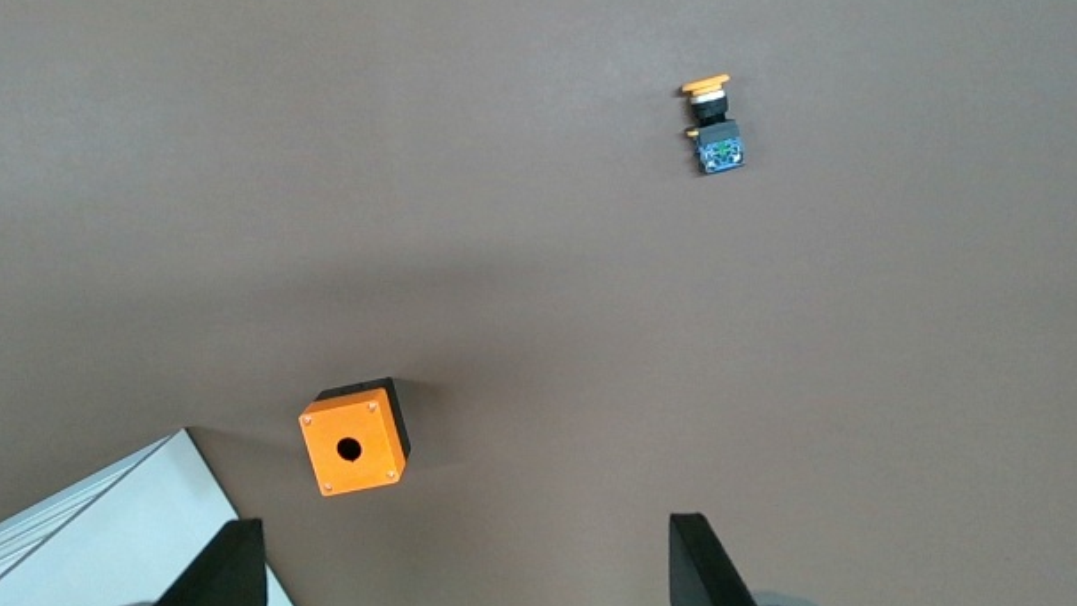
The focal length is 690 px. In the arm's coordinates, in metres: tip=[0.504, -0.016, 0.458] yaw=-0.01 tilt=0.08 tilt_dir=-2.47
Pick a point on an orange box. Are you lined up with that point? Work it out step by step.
Orange box: at (352, 425)
Spot straight below the gripper: (528, 257)
Offset right in the image ≈ -0.150 m
Offset up in the image ≈ -0.136 m
Image right, in the arm's axes = (cos(yaw), sin(yaw)) = (cos(-0.01), sin(-0.01)) = (1.000, -0.010)
Image up, in the arm's axes = (-sin(yaw), cos(yaw)) = (0.010, 1.000)
Move = offset right * image right + offset up * image up = -0.150 * (1.000, -0.010) + (-0.136) * (0.010, 1.000) = (-0.151, -0.135) m
Target = tip + move = (0.504, -0.016) + (-0.151, -0.135) = (0.353, -0.151) m
Length of the move = sqrt((-0.151)^2 + (-0.135)^2) = 0.203 m
Lined up (within 0.02 m)? 0.203 >= 0.02, so no
